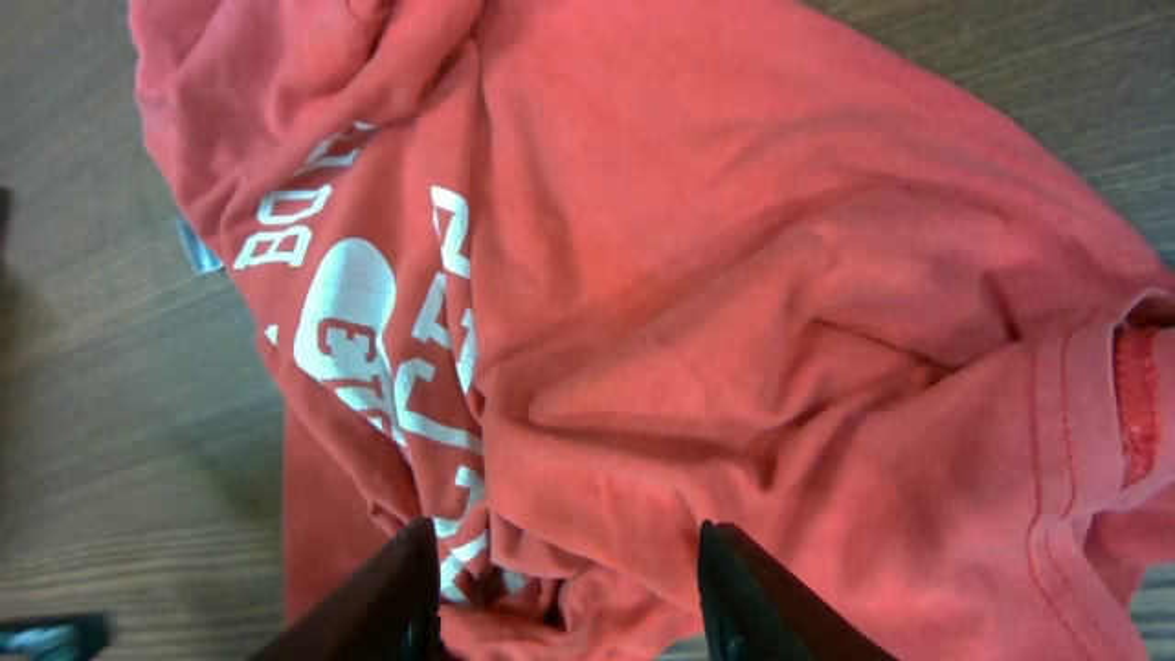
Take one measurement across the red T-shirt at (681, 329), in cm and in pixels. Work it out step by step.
Real size ≈ 33.0 cm
Edge pixels: (259, 329), (1161, 329)
Apparent size = 1161 - 259 = 902 px
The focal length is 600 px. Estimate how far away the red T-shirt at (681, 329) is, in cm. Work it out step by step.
Distance = focal length × real size / apparent size = 600 × 33.0 / 902 = 22.0 cm
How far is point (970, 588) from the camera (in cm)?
18.1
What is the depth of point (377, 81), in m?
0.249
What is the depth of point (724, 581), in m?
0.081
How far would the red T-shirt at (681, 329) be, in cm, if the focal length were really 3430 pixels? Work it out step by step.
Distance = focal length × real size / apparent size = 3430 × 33.0 / 902 = 125.5 cm
